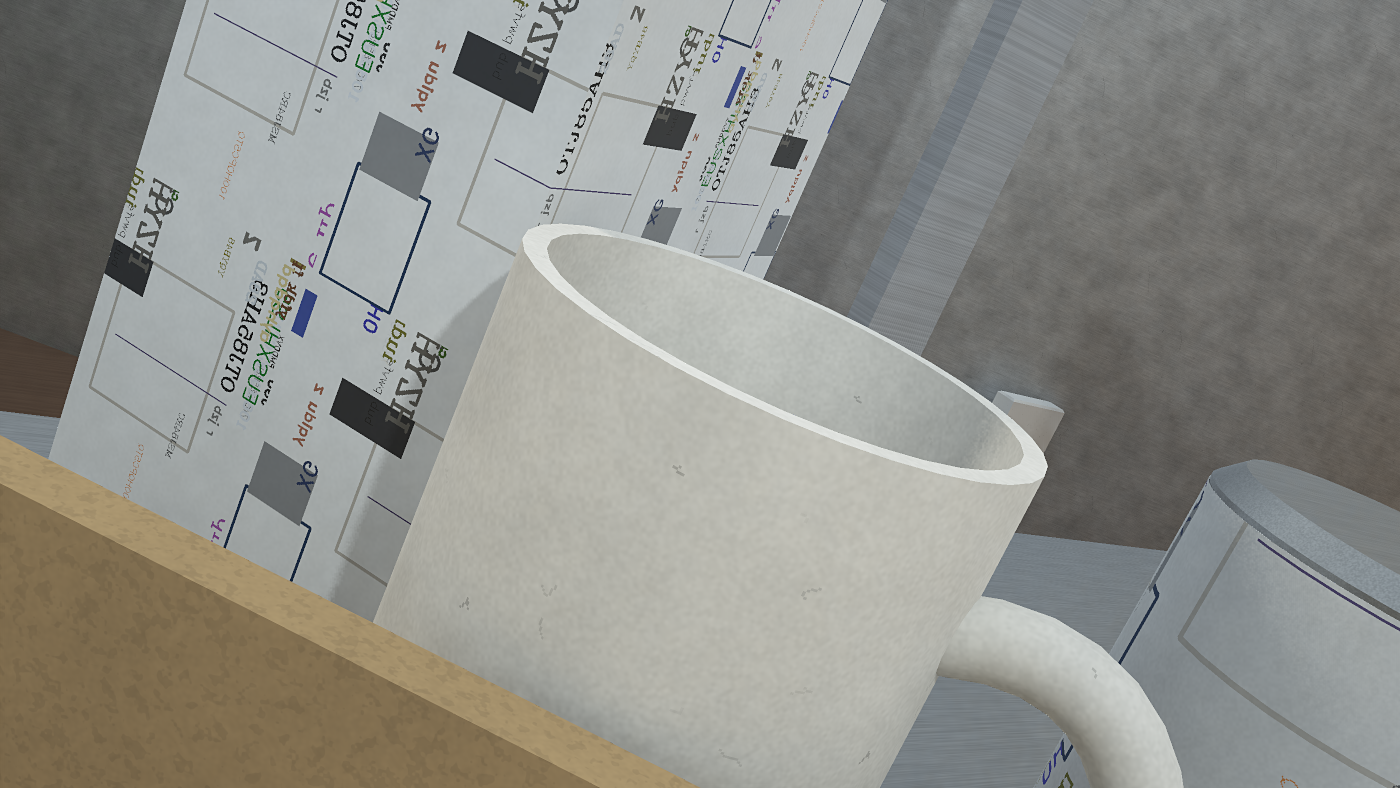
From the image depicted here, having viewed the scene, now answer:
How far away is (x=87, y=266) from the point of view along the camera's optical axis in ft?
7.98

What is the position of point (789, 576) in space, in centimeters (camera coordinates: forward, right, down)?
(13.3, 0.9, 1.8)

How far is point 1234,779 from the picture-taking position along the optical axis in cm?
19.9

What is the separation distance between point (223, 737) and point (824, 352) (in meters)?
0.10

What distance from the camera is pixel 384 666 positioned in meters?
0.13

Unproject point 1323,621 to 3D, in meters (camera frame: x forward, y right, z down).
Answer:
(0.192, 0.089, 0.033)

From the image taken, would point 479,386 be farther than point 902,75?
No

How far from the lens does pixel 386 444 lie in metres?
0.19

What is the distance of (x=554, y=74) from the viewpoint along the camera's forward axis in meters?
0.18

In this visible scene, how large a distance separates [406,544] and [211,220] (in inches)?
2.76

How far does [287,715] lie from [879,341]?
0.311ft

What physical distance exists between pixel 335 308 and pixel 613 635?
0.08 metres

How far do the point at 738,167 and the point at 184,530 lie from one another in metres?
0.12

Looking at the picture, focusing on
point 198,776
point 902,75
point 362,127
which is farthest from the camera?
point 902,75

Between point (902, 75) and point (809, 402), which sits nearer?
point (809, 402)

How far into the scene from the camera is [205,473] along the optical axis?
0.21 meters

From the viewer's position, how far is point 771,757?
0.14m

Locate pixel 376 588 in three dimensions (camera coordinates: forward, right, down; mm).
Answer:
(195, -47, 28)

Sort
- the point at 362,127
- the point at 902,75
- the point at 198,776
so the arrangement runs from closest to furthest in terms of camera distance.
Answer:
the point at 198,776 < the point at 362,127 < the point at 902,75

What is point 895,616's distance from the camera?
5.50 inches

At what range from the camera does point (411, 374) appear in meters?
0.19

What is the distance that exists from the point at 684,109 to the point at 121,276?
9.1 centimetres

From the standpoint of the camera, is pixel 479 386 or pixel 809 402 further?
pixel 809 402
